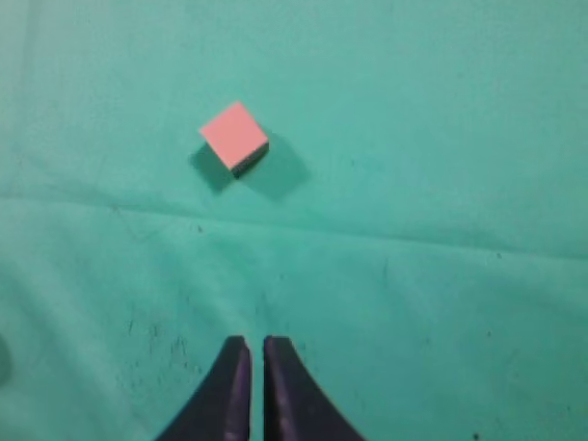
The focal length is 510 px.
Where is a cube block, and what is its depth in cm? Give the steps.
Location: (233, 136)
Edges: (218, 114), (254, 163)
Size in the image = √((254 - 218)² + (163 - 114)²) = 61 px
True size ≈ 3.8 cm
Depth = focal length × true size / size in the image = 510 × 3.8 / 61 = 31.8 cm
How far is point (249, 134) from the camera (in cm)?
30.6
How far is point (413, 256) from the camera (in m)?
0.321
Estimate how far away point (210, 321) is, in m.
0.324
